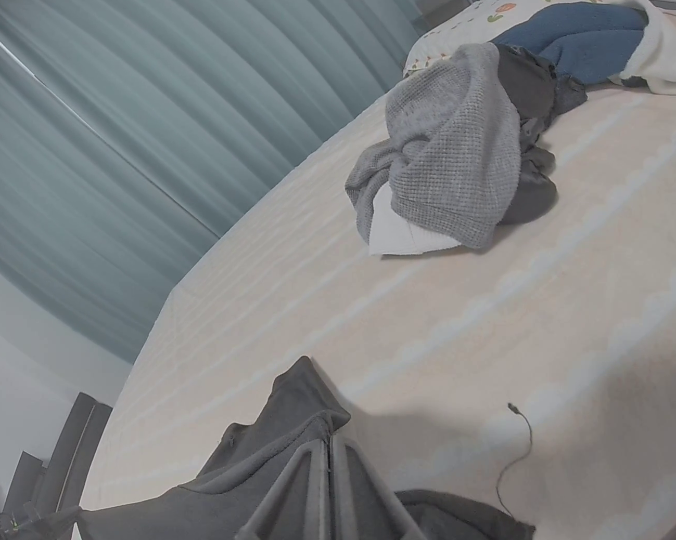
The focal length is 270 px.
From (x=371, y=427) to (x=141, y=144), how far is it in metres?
1.52

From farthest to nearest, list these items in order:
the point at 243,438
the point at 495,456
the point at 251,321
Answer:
the point at 251,321
the point at 243,438
the point at 495,456

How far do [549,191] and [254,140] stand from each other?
1.28m

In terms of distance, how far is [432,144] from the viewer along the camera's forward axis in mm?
184

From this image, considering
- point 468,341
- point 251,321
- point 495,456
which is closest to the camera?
point 495,456

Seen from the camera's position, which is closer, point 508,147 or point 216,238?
point 508,147

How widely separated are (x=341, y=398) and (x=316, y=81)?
1320 mm

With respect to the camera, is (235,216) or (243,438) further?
(235,216)

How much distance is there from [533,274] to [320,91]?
1.28 m

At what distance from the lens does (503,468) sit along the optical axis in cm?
10.3

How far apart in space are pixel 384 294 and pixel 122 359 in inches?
102.26

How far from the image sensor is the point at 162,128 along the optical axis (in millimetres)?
1059

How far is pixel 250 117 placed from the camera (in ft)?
3.71

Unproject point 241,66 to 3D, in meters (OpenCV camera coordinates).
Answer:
(-0.403, -0.903, 0.993)

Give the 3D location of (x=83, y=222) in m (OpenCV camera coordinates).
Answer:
(-1.484, -0.329, 1.191)

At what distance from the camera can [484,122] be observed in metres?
0.18

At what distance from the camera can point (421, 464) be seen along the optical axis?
129 millimetres

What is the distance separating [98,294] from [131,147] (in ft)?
3.59

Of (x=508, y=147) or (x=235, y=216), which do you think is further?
(x=235, y=216)

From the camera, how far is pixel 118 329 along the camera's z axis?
1670mm

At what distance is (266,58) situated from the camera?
3.284ft

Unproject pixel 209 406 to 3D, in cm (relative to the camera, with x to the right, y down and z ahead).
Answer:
(-17.6, 18.6, 31.7)

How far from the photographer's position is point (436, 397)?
153 millimetres
